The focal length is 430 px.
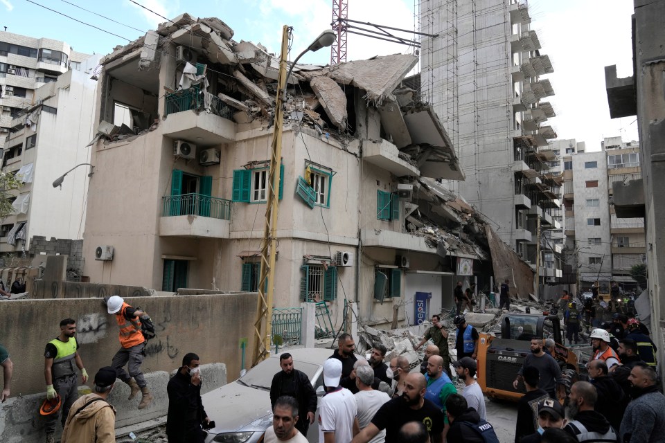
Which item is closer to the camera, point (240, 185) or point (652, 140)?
point (652, 140)

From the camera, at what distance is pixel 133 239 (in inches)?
599

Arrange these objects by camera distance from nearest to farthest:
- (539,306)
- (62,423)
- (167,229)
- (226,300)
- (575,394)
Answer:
1. (575,394)
2. (62,423)
3. (226,300)
4. (167,229)
5. (539,306)

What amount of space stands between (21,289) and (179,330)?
11733 mm

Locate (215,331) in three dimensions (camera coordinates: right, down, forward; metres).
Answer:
(-2.44, 2.28, 9.02)

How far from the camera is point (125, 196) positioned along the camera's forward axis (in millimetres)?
15945

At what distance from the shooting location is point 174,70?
15.8 metres

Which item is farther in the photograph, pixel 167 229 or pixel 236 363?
pixel 167 229

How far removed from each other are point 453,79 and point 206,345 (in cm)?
3222

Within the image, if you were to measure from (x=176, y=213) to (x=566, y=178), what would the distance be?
50.3 metres

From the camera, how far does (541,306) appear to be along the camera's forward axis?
86.0 ft

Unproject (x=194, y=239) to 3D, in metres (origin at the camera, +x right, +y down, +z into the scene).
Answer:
(-5.02, 0.67, 15.77)

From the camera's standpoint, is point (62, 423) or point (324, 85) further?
point (324, 85)

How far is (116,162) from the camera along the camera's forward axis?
16484 millimetres

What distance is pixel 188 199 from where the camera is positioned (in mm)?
14312

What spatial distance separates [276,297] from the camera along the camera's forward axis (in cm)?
1330

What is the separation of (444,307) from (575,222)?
33.2 meters

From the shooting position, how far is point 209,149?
15.8 m

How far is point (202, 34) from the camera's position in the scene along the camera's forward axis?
47.9 ft

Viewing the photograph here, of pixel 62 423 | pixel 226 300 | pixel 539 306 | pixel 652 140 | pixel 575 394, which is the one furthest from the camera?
pixel 539 306

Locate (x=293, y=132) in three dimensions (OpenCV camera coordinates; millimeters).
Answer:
(-1218, -2770, 13508)

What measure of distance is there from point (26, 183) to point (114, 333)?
1181 inches

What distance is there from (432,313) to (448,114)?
18913 mm
